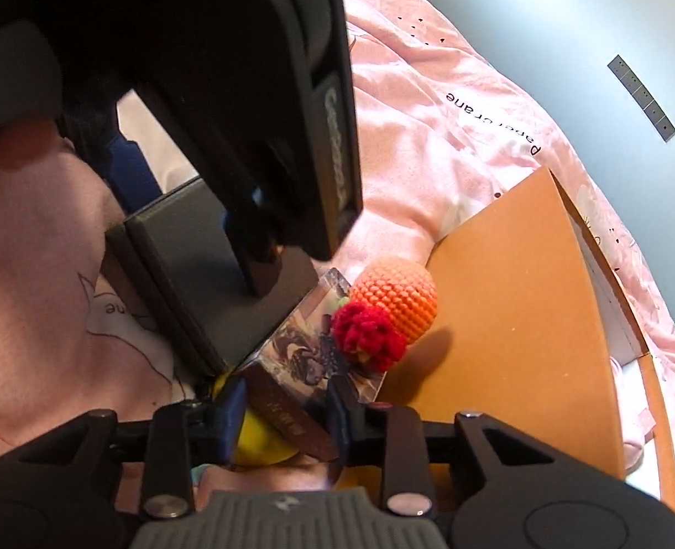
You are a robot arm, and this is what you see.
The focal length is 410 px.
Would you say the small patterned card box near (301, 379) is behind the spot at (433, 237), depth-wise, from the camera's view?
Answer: No
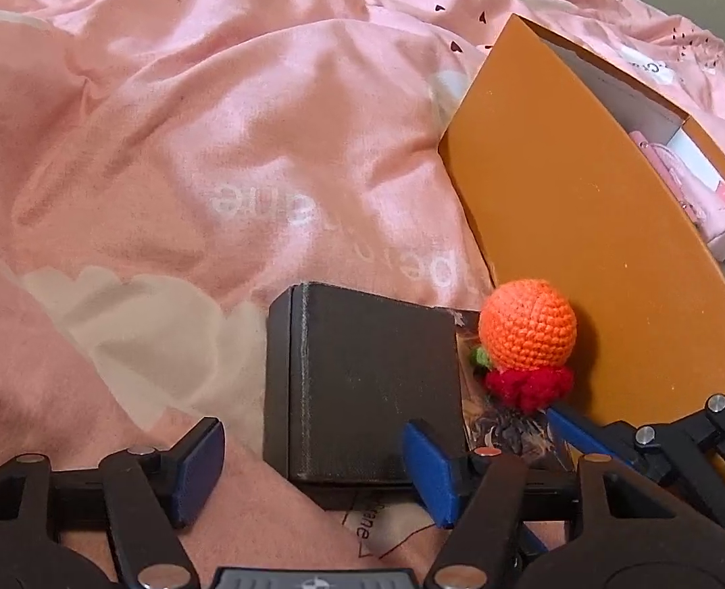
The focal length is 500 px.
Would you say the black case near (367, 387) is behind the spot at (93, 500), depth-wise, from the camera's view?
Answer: Yes
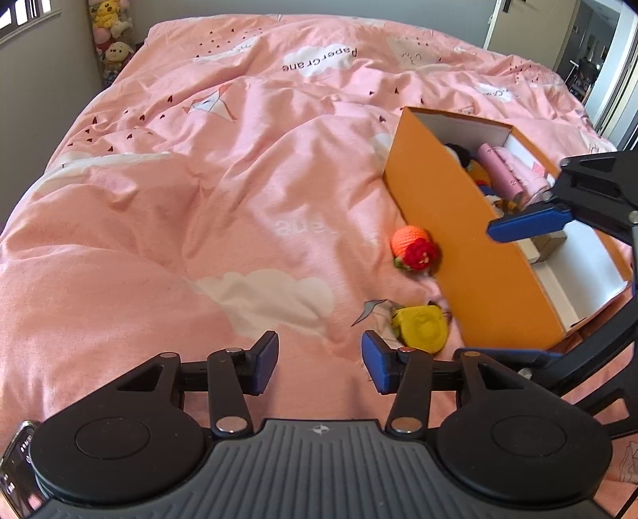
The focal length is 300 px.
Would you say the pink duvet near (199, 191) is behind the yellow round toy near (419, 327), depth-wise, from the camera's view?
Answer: Yes
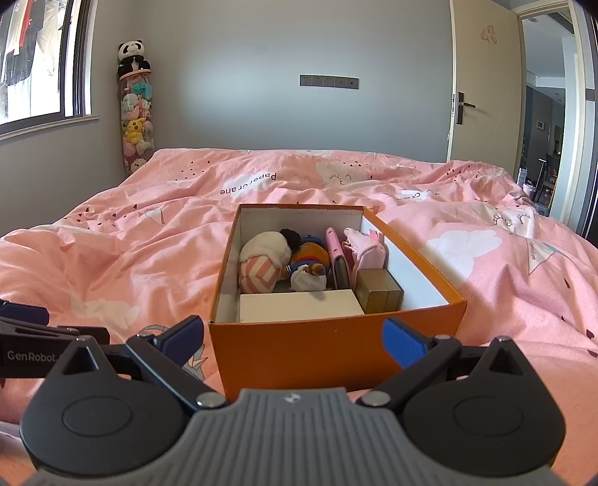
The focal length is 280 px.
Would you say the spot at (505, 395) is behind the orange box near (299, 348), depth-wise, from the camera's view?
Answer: No
